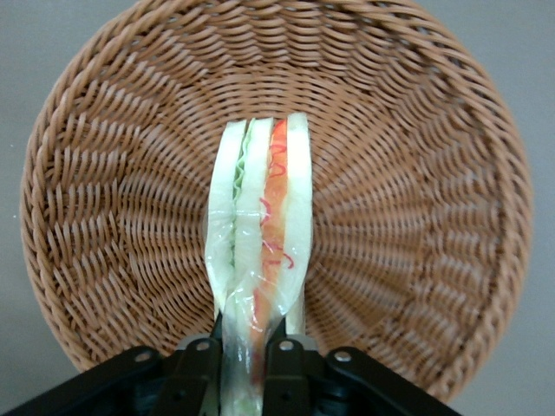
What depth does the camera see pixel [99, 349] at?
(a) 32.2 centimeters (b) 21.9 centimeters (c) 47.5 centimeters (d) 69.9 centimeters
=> b
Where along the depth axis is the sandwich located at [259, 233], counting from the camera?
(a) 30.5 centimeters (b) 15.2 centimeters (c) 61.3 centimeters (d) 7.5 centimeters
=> b
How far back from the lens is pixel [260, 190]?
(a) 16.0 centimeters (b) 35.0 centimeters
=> a
